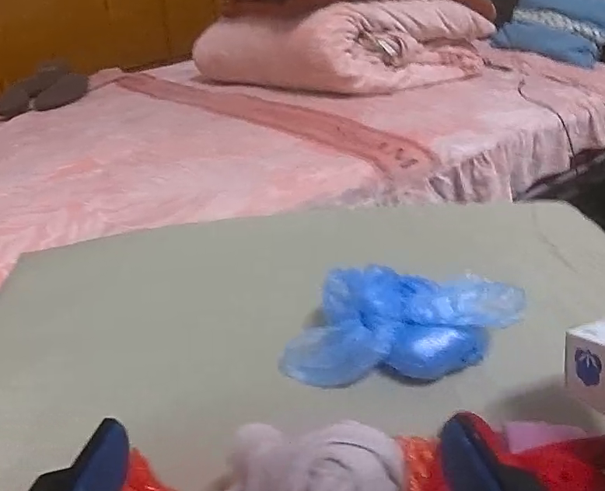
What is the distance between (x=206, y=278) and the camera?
35.6cm

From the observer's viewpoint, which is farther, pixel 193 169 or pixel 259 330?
pixel 193 169

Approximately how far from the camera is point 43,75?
1.534 metres

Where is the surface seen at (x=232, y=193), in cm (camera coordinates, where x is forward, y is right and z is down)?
(64.9, -9.6, -7.2)

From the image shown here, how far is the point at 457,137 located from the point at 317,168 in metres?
0.317

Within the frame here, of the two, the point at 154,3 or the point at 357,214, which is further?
the point at 154,3

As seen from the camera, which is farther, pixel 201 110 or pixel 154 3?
pixel 154 3

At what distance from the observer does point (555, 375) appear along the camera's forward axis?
248 millimetres

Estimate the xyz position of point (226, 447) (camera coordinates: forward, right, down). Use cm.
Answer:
(22.3, -3.8, 10.1)

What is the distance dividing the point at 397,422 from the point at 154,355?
0.510ft

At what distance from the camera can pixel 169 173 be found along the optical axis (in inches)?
28.71

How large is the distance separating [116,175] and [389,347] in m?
0.625

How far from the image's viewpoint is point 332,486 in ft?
0.353

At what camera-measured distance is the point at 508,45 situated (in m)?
1.546

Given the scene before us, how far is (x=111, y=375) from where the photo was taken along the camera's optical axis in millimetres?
270

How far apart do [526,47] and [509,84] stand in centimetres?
43.0

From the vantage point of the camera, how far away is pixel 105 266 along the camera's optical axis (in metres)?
0.384

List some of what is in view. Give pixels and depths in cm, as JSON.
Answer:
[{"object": "crumpled blue plastic bag", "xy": [394, 325], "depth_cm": 25.3}, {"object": "beige table", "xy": [145, 309], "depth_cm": 32.8}, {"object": "pink rolled cloth", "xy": [324, 488], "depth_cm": 10.8}]
